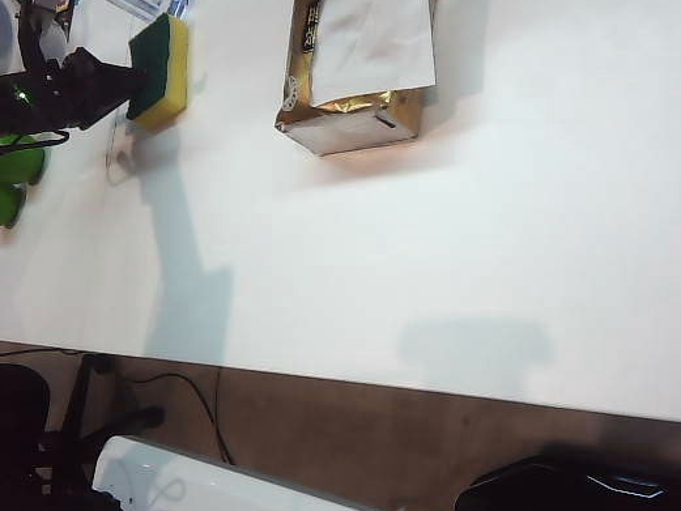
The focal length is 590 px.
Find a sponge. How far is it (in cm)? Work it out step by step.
Location: (158, 47)
Opposite edges: (156, 128), (160, 16)
Size in the image = √((160 - 156)² + (128 - 16)²) = 112 px
Actual size ≈ 11.7 cm
Distance from the camera = focal length · actual size / size in the image = 590 · 11.7 / 112 = 61.6 cm
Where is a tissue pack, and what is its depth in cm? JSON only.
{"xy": [362, 119], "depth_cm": 40.8}
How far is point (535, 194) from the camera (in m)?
0.360
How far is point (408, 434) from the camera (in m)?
1.316
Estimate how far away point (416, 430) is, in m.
1.305
